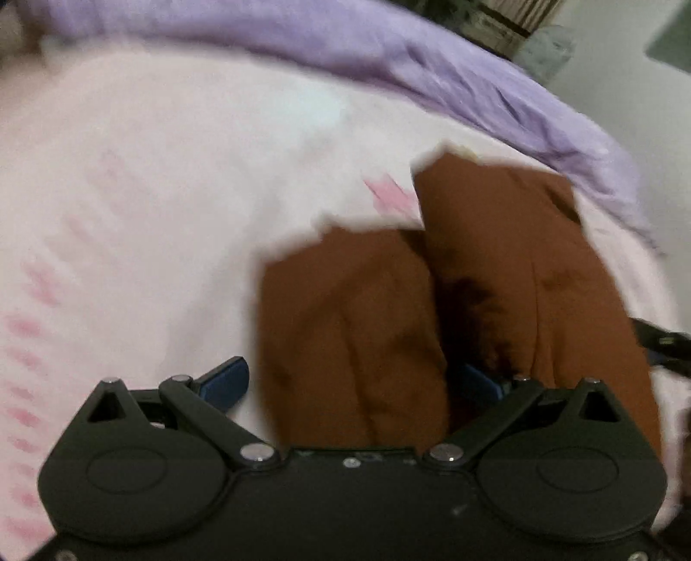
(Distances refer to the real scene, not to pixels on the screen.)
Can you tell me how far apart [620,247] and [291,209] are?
2.235 feet

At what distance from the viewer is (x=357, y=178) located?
0.270m

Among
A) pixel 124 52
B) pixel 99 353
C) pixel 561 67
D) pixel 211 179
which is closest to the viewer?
pixel 99 353

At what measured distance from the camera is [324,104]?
326 mm

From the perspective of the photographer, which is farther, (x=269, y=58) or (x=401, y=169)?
(x=269, y=58)

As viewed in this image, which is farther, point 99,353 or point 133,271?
point 133,271

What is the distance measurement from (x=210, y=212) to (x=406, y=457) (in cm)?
18.5

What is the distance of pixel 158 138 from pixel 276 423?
0.766 ft

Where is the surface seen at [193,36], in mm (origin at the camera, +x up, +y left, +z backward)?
(366, 235, -331)

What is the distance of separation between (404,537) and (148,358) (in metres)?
0.141

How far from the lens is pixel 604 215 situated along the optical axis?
55.2 centimetres

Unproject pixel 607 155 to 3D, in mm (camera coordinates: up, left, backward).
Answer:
(374, -758, -675)

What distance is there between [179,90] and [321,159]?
181mm

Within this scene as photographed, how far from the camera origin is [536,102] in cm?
57.1

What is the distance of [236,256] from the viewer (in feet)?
0.590

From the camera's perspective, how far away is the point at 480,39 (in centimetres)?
174.2

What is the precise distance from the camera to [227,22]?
1.076ft

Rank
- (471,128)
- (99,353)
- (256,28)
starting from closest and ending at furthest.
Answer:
(99,353), (256,28), (471,128)

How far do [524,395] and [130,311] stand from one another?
0.574 feet

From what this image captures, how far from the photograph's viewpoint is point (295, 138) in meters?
0.272

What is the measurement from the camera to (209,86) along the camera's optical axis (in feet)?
0.913

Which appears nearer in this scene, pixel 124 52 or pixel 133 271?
pixel 133 271

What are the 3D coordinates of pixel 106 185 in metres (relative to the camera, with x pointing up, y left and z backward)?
(0.067, 0.172, -0.170)
